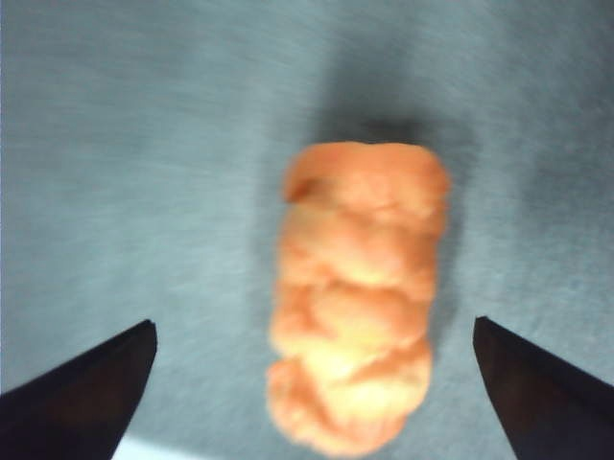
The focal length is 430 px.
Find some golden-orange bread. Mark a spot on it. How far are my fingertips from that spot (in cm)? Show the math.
Where the fingertips would meet: at (318, 332), depth ≈ 12.3 cm
Golden-orange bread: at (363, 227), depth ≈ 12.9 cm
Ahead = object depth − fingertip depth = 12.9 − 12.3 = 0.6 cm
Right of the fingertips ≈ 1.4 cm
Down from the fingertips ≈ -3.0 cm
Straight-line distance = √(ahead² + right² + down²) = √(0.6² + 1.4² + (-3.0)²) = 3.4 cm
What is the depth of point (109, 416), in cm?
10.0
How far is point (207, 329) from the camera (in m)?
0.193
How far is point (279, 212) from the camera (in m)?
0.178
